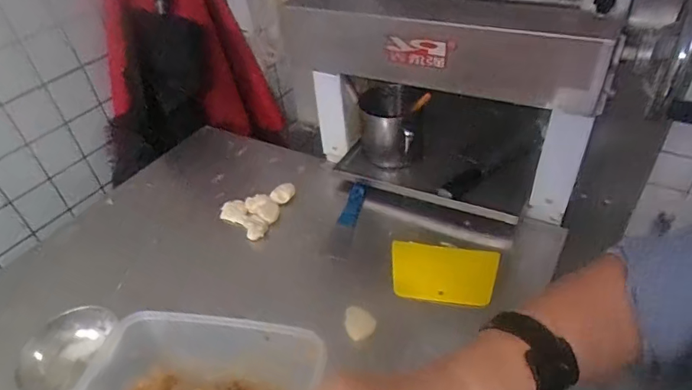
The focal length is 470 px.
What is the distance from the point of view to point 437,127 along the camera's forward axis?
0.810 meters

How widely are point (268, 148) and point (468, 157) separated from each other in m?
0.412

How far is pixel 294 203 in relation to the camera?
33.81 inches

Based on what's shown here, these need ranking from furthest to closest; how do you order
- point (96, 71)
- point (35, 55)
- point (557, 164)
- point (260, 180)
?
point (96, 71), point (35, 55), point (260, 180), point (557, 164)

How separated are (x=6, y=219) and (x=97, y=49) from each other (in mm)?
459

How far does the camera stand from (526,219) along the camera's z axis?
2.527 ft

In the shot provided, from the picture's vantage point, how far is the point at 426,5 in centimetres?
72.5

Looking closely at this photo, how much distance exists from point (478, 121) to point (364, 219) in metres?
0.253

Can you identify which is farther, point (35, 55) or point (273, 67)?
point (273, 67)

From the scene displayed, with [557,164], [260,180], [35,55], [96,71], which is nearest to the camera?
[557,164]

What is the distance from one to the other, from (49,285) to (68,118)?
530 millimetres

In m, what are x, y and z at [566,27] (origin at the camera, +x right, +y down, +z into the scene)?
(0.281, -0.212, 0.606)

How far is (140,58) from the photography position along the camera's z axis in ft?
3.741

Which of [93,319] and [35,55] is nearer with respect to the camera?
[93,319]

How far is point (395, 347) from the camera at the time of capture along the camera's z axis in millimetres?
800

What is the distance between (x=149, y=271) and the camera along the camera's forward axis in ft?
2.750

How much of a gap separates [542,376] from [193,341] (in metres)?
0.368

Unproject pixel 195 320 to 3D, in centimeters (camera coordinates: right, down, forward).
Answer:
(-16.1, 13.5, 49.3)

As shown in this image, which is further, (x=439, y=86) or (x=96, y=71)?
(x=96, y=71)

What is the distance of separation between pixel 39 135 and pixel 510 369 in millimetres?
1196

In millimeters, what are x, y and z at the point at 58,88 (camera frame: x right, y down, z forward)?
(-674, -247, 1114)

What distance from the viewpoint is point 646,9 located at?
0.675m

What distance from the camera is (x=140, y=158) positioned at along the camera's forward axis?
1197 millimetres
